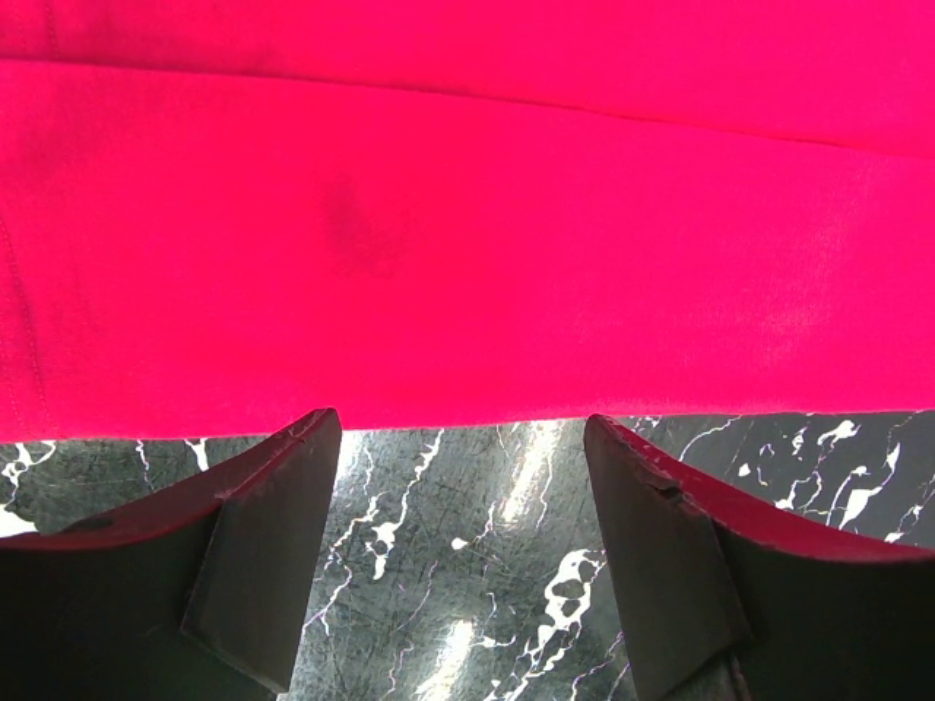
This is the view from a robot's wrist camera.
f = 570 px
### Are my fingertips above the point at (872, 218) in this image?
no

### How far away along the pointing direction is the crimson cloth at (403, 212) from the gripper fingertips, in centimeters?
7.0

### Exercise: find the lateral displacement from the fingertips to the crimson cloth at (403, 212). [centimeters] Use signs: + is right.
-2.0

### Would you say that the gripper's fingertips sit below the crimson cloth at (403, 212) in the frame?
yes

